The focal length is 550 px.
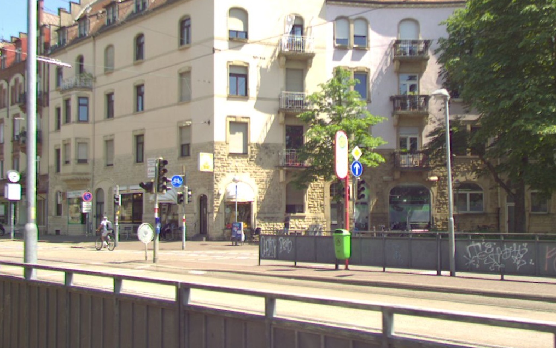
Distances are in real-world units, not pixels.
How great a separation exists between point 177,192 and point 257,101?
9118 mm

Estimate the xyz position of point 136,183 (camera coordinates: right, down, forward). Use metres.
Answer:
(-9.77, 0.62, 37.77)

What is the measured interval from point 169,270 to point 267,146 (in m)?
17.0

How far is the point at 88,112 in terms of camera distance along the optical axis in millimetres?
42251

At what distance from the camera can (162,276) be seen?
1595 cm

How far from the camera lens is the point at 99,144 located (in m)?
41.4

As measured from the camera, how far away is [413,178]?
35.1 m

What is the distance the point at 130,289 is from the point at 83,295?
4.80 ft

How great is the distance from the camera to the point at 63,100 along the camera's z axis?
43.1m

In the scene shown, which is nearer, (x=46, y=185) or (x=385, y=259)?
(x=385, y=259)

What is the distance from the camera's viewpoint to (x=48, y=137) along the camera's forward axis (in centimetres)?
4680

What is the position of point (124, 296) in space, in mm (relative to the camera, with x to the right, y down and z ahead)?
(-3261, 2533, 11482)

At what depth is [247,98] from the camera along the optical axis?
111ft

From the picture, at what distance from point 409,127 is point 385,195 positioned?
14.9 ft

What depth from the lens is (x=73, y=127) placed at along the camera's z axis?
41972mm

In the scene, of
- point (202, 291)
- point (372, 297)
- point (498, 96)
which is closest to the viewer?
point (372, 297)

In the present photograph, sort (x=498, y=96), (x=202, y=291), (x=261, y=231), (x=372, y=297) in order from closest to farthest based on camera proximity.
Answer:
(x=372, y=297) < (x=202, y=291) < (x=498, y=96) < (x=261, y=231)

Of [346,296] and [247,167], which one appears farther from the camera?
[247,167]

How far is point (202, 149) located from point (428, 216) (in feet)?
49.1

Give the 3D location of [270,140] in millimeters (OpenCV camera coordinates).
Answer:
(-432, -1974, 34114)

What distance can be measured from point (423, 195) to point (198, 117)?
1681cm

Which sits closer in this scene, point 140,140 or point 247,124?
point 247,124

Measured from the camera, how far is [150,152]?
3715 centimetres
